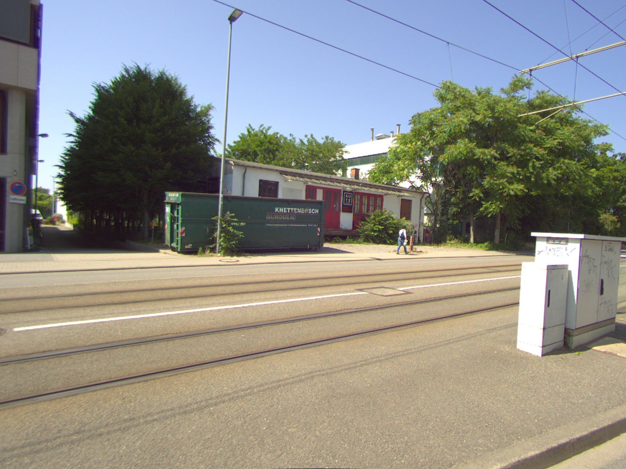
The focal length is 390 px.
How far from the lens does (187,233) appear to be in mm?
15580

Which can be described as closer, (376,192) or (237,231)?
(237,231)

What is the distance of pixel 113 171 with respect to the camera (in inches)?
803

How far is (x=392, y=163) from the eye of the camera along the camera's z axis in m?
32.9

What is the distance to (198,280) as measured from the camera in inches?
328

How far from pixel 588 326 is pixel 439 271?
6.99 m

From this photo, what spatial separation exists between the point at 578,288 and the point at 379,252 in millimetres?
14859

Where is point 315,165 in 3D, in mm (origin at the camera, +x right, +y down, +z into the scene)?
(318, -7303, 42570)

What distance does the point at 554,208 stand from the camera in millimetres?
32775

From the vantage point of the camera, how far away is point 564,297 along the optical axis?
4.63 metres

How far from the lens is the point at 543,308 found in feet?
14.2

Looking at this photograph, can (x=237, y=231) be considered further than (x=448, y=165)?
No

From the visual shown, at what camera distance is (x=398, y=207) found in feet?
101

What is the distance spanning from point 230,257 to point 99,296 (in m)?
7.85

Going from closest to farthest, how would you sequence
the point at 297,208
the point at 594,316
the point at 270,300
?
the point at 594,316 < the point at 270,300 < the point at 297,208

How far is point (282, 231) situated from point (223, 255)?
3.77 meters

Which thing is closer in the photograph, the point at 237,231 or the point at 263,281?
the point at 263,281

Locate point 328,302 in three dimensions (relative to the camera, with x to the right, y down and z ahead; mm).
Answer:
(262, 1115, 6520)

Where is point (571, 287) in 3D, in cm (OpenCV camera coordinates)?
(313, 62, 460)

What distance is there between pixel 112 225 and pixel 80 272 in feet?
88.2

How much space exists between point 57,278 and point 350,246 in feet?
50.7

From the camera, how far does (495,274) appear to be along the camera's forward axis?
11400 mm

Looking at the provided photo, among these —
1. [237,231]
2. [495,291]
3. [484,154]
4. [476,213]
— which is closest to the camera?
[495,291]
